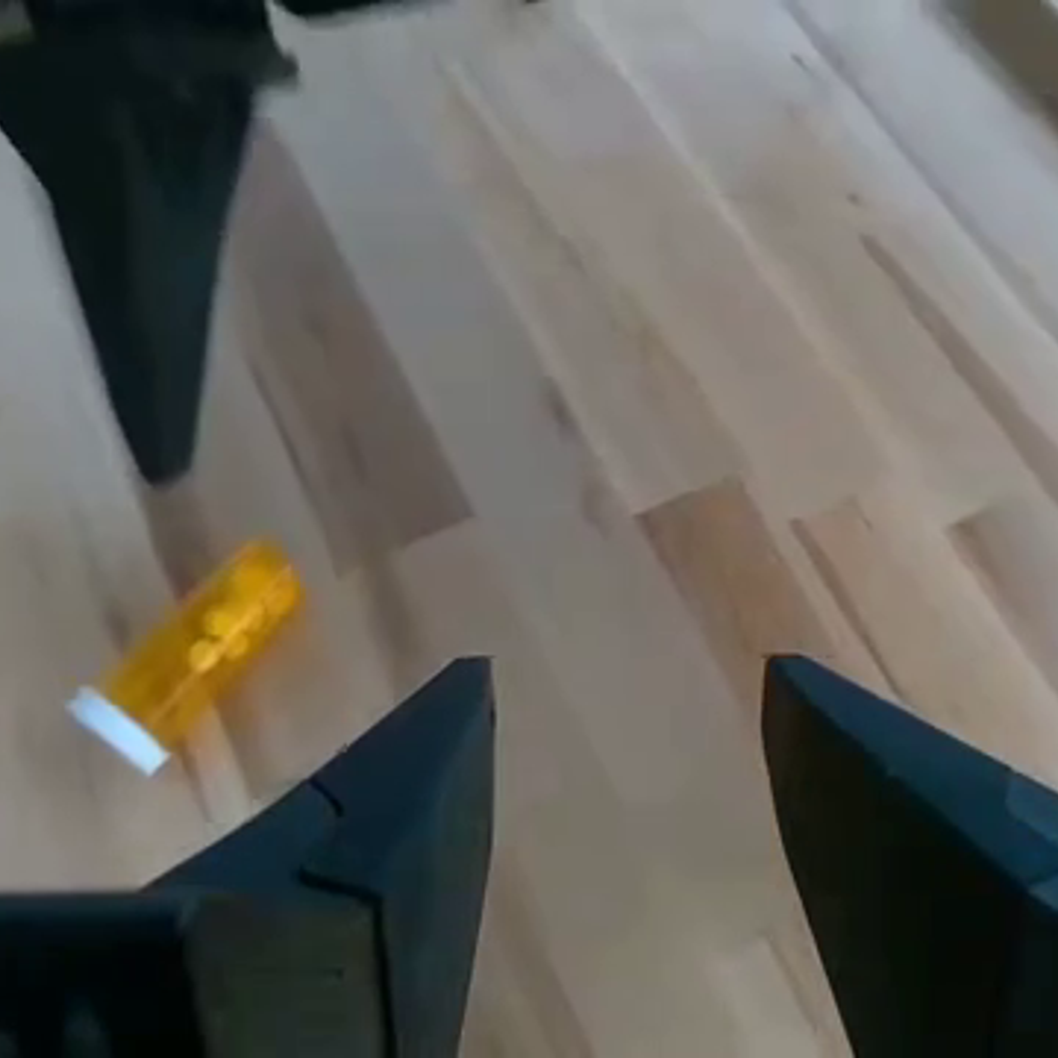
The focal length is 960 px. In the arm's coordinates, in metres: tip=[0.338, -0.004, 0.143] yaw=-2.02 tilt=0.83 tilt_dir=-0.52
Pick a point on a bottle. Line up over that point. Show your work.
Bottle: at (160, 689)
Where the gripper would land: (546, 870)
Error right in the image ≈ -0.099 m
Error up in the image ≈ 0.039 m
Image right, in the arm's axes = (cos(yaw), sin(yaw)) = (cos(-2.02), sin(-2.02)) = (-0.434, -0.901)
Image up, in the arm's axes = (-sin(yaw), cos(yaw)) = (0.901, -0.434)
Move = error right · image right + error up · image up = -0.099 · (-0.434, -0.901) + 0.039 · (0.901, -0.434) = (0.078, 0.072) m
New position = tip + move = (0.338, -0.004) + (0.078, 0.072) = (0.416, 0.068) m
Length of the move = √(0.078² + 0.072²) = 0.106 m
Lined up before moving (within 0.02 m)? 0.106 ≥ 0.02, so no
